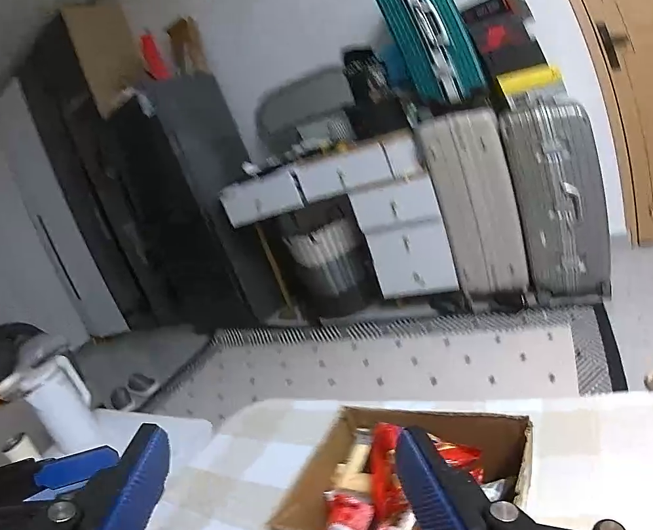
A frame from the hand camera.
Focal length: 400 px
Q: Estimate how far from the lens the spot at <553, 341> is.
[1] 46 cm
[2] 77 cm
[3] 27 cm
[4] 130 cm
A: 4
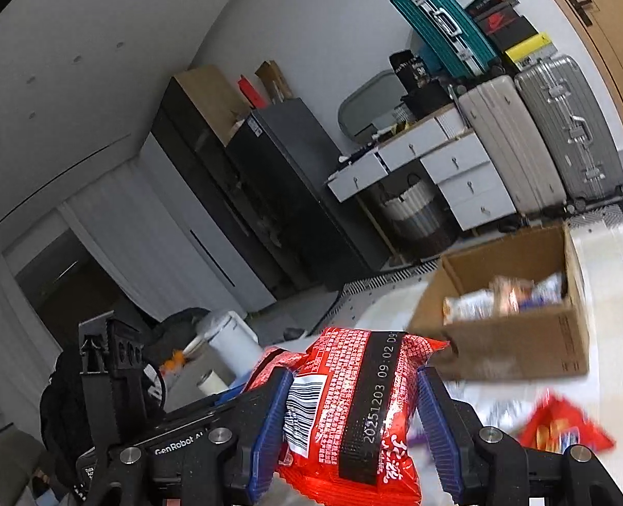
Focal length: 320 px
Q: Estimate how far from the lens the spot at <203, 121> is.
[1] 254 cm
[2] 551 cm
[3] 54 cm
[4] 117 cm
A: 1
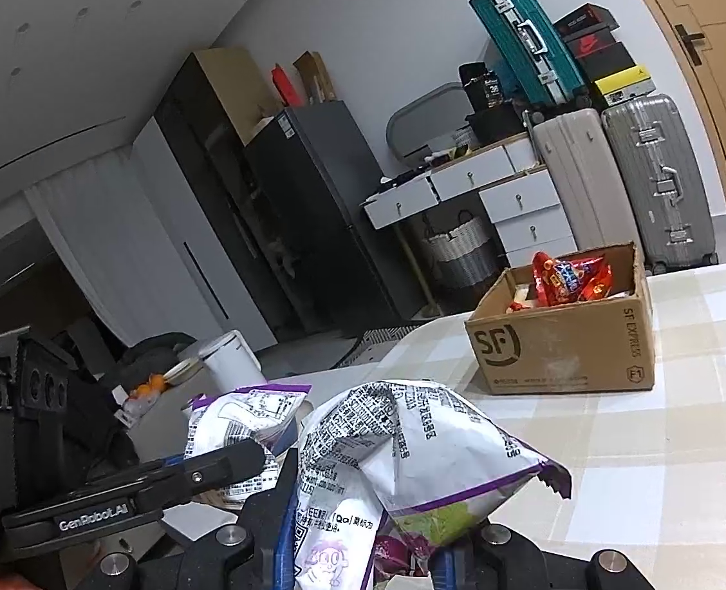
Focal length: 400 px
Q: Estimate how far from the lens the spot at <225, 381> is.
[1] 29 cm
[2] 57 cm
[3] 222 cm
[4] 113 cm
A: 4
